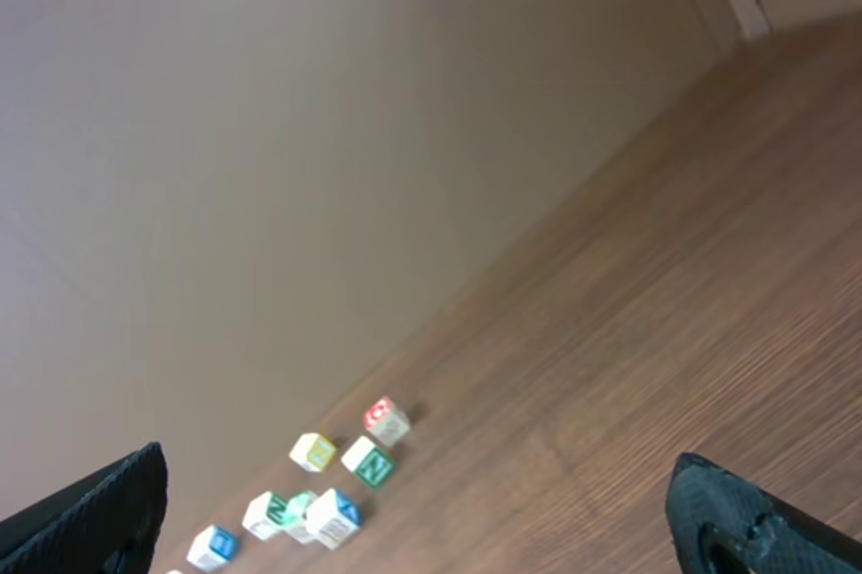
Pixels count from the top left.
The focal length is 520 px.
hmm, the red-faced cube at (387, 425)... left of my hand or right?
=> left
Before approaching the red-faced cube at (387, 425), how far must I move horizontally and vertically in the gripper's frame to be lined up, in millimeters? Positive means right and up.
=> (-29, -247)
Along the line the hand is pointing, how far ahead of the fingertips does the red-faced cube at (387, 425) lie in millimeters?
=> 315
